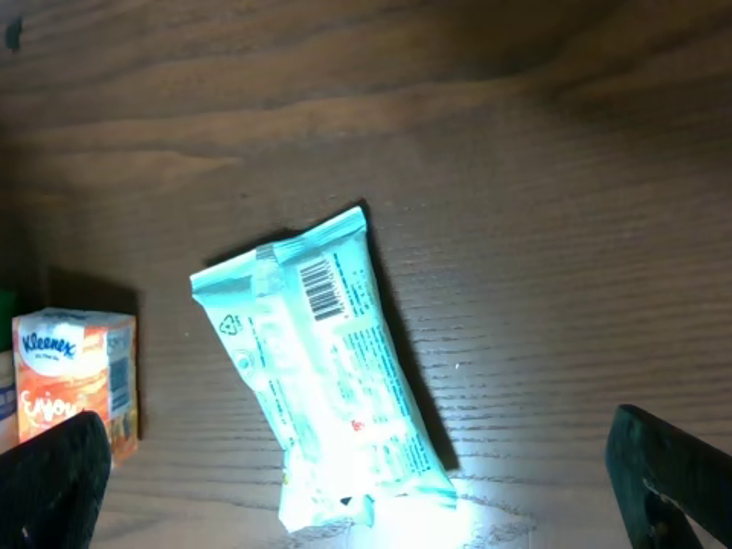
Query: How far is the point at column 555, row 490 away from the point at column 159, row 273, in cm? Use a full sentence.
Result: In the real scene, the point at column 555, row 490 and the point at column 159, row 273 are separated by 20.9 cm, point to point.
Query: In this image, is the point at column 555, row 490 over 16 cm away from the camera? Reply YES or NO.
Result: YES
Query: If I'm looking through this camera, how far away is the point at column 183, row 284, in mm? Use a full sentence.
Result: Looking through the camera, the point at column 183, row 284 is about 239 mm away.
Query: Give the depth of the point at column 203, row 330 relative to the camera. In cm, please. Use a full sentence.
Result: The distance from the camera to the point at column 203, row 330 is 24.1 cm.
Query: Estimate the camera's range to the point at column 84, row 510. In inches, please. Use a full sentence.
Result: The point at column 84, row 510 has a depth from the camera of 3.3 in.
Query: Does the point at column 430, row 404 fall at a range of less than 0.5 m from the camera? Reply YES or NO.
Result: YES
